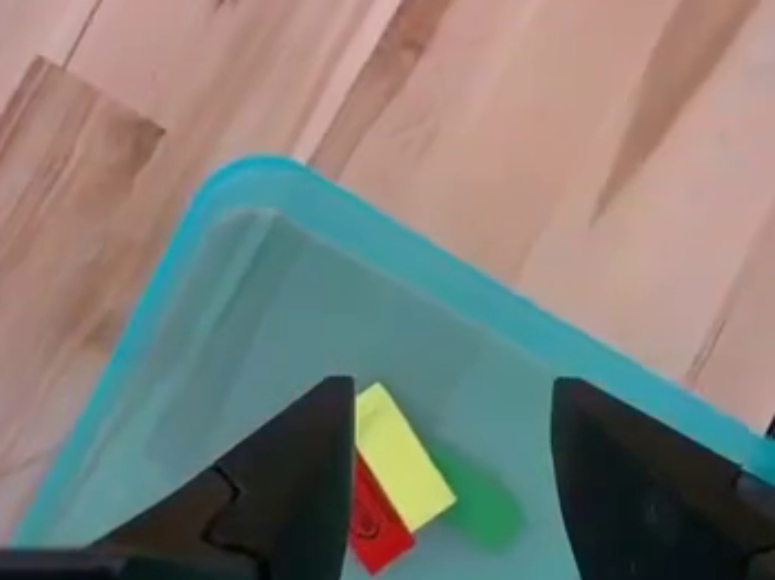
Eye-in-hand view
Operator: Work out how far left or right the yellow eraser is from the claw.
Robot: Left by 1.5 cm.
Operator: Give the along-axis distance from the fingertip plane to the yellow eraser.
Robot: ~12.1 cm.
